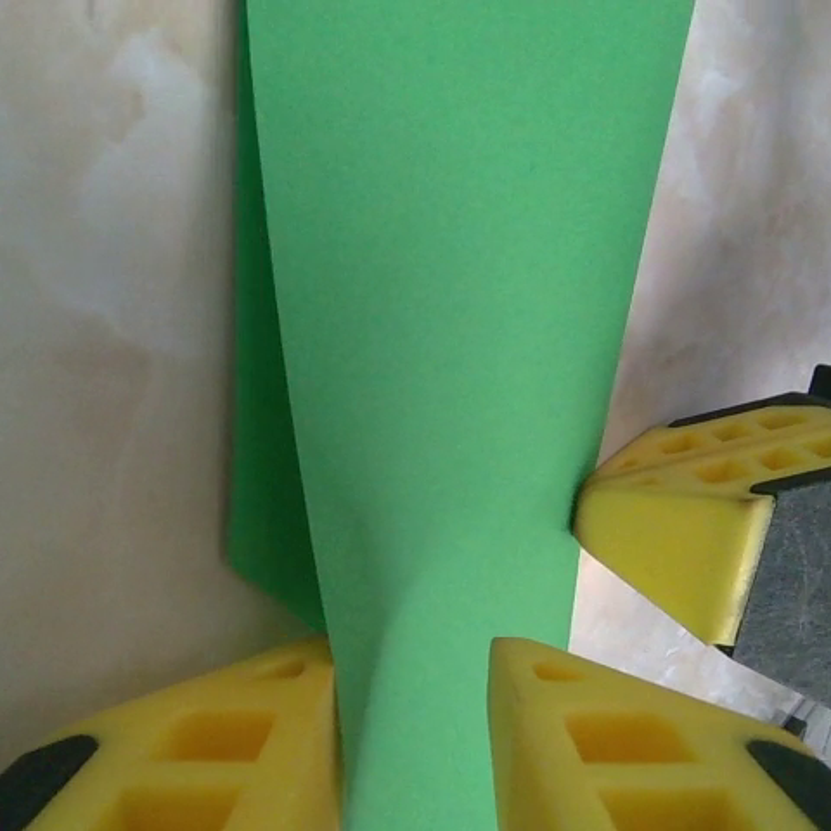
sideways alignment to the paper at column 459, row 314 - 0.6 centimetres right.
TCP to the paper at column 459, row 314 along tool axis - 3.5 centimetres.
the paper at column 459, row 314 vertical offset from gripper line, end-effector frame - 4.0 centimetres up.
